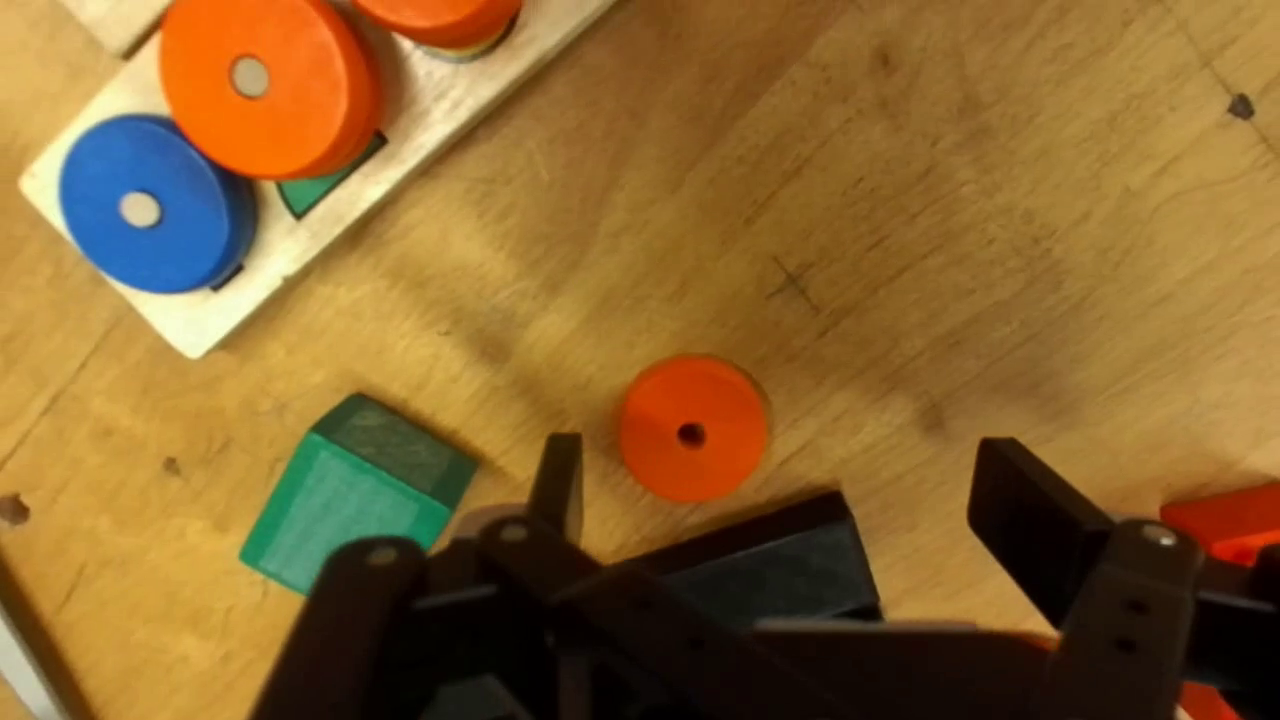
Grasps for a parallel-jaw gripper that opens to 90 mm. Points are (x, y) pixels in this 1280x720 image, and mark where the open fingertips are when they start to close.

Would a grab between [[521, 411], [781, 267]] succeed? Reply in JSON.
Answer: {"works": false, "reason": "slips"}

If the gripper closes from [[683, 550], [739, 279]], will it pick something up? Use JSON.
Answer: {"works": false, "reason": "blocked"}

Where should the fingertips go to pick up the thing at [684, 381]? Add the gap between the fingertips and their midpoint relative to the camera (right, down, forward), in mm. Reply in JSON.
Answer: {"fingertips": [[576, 428], [807, 410]], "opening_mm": 56, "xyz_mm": [12, 14, 178]}

